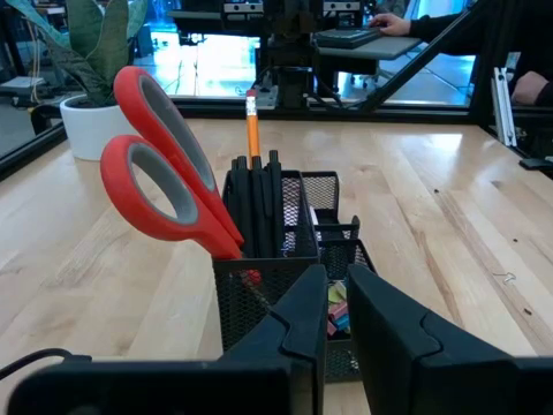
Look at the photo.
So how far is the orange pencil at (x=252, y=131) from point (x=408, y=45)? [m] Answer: ~1.087 meters
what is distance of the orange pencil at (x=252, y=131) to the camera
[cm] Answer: ~27.3 centimeters
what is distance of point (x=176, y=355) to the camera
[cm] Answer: ~26.1 centimeters
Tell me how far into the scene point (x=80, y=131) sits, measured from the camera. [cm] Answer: ~52.8 centimeters
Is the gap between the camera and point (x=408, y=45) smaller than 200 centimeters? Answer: Yes
